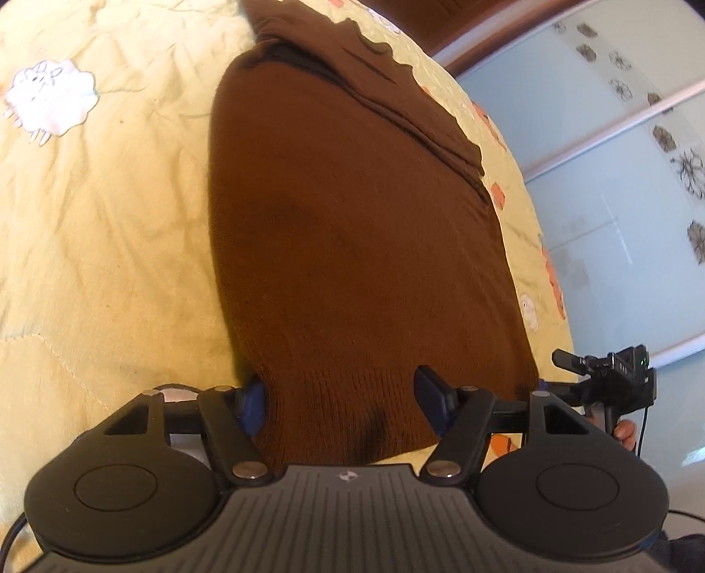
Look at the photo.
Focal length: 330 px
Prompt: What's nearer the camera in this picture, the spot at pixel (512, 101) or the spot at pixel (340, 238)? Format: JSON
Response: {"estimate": "spot at pixel (340, 238)"}

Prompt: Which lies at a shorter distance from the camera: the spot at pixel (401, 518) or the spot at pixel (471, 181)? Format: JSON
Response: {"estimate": "spot at pixel (401, 518)"}

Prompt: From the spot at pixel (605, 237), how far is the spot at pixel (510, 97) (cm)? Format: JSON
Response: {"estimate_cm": 81.5}

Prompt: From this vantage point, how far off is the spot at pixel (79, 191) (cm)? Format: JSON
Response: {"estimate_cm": 10.8}

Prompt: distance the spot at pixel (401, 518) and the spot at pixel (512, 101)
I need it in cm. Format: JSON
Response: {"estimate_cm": 164.9}

